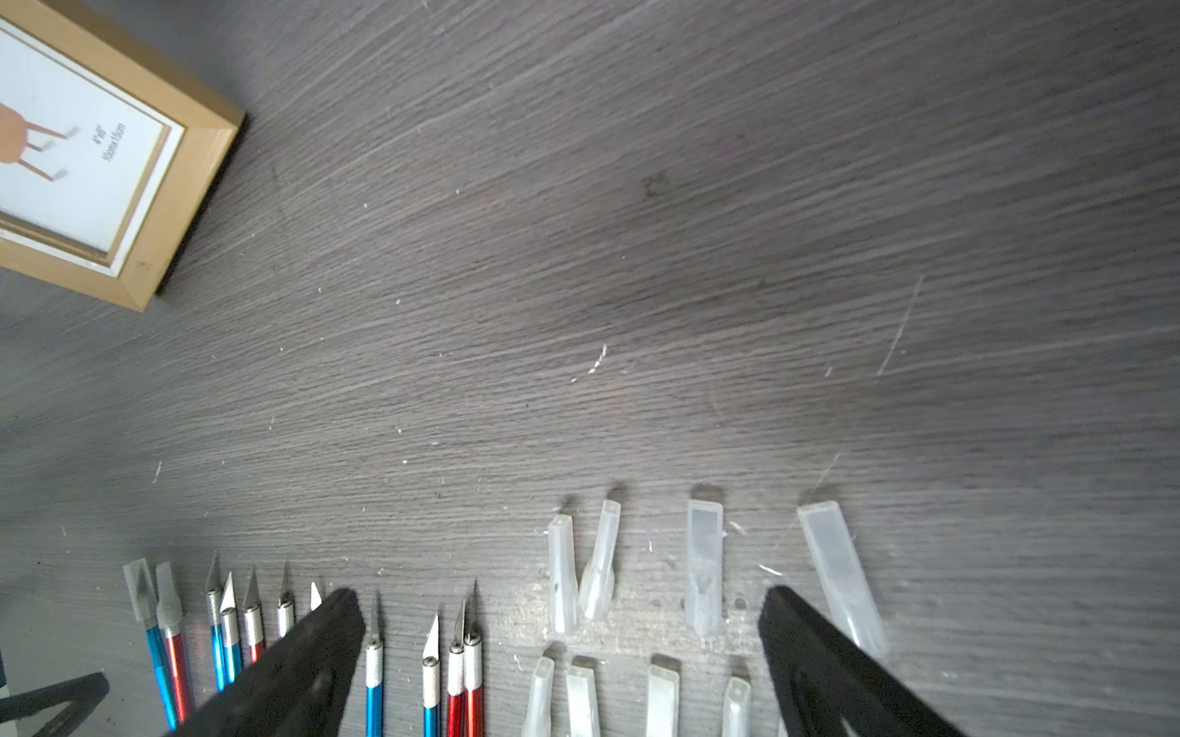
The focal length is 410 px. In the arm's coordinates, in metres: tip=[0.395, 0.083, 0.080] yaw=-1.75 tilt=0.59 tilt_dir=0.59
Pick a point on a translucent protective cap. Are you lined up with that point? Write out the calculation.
Translucent protective cap: at (596, 589)
Going straight down, the gripper lands at: (648, 506)
Error right in the picture ≈ -0.020 m
Error up in the picture ≈ -0.034 m
Picture right, in the arm's axes = (cos(yaw), sin(yaw)) = (cos(-1.75), sin(-1.75)) = (-0.178, -0.984)
Picture up, in the arm's axes = (-sin(yaw), cos(yaw)) = (0.984, -0.178)
Move = error right × picture right + error up × picture up = -0.020 × (-0.178, -0.984) + (-0.034) × (0.984, -0.178) = (-0.030, 0.026) m
Target = tip + move = (0.395, 0.083) + (-0.030, 0.026) = (0.365, 0.109) m
Distance to move = √((-0.030)² + 0.026²) = 0.040 m
Lined up (within 0.02 m)? 0.040 ≥ 0.02, so no
